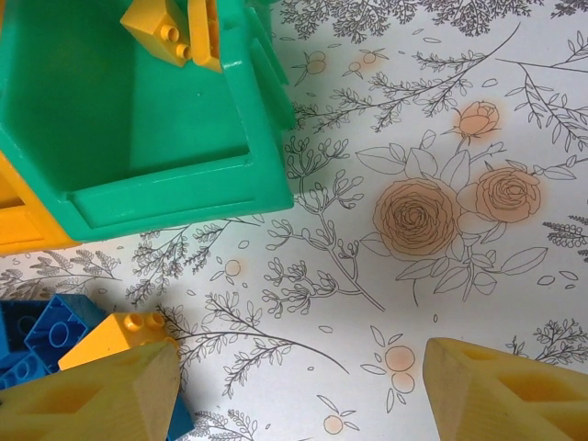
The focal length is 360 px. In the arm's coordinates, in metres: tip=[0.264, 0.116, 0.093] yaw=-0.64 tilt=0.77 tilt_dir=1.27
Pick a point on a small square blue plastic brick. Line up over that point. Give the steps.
Small square blue plastic brick: pixel (70, 316)
Where the gripper would land: (352, 340)
Error right in the image ~ -0.155 m
Error up in the image ~ 0.014 m
Image right, in the arm's axes = (cos(yaw), sin(yaw)) = (cos(-0.64), sin(-0.64)) = (0.802, -0.597)
Image up, in the arm's axes = (-sin(yaw), cos(yaw)) = (0.597, 0.802)
Move = error right * image right + error up * image up = -0.155 * (0.802, -0.597) + 0.014 * (0.597, 0.802) = (-0.116, 0.104) m
Target = tip + move = (0.264, 0.116) + (-0.116, 0.104) = (0.148, 0.220) m
Distance to move = sqrt((-0.116)**2 + 0.104**2) = 0.156 m
Already lined up (within 0.02 m)? 0.156 >= 0.02, so no
